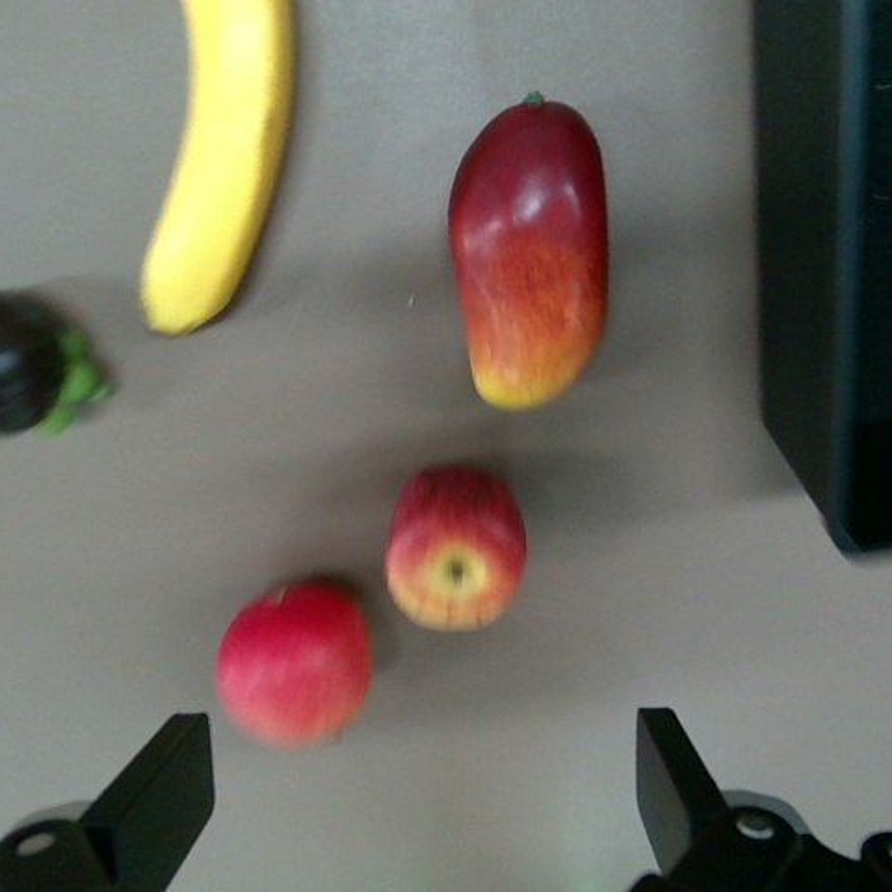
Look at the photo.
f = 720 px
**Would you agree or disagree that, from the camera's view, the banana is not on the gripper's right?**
agree

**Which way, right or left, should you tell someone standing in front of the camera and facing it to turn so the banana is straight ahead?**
right

